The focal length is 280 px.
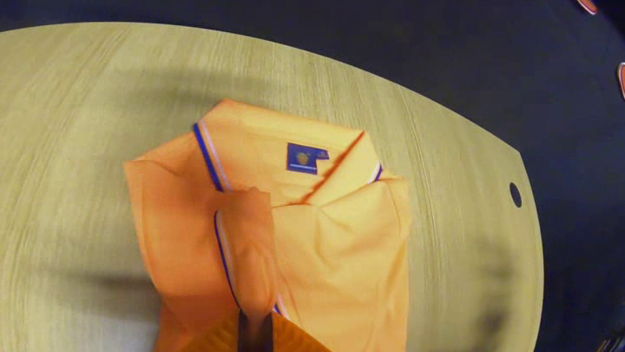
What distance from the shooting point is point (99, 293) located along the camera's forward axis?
0.117 metres

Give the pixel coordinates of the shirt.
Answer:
(344, 255)

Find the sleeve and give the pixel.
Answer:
[246,247]

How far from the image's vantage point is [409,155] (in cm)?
28.3

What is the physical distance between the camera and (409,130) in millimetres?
306

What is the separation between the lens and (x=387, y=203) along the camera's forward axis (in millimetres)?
228

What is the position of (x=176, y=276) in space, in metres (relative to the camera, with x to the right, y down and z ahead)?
(-0.079, 0.068, 0.141)

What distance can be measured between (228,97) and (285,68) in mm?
86

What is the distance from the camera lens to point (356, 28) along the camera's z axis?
0.850ft

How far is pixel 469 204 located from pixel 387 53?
21.6 cm

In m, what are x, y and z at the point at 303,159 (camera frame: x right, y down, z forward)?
(-0.007, -0.015, 0.224)

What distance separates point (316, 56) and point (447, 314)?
0.344 m

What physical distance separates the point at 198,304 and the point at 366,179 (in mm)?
167

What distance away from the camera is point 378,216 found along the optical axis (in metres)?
0.218

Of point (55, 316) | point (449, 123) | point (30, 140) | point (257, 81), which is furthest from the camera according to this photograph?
point (449, 123)

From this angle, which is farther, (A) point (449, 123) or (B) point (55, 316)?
(A) point (449, 123)

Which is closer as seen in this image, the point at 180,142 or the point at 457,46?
the point at 180,142

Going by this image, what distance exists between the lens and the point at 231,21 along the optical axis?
25.9 cm

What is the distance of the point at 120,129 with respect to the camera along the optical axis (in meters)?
0.176
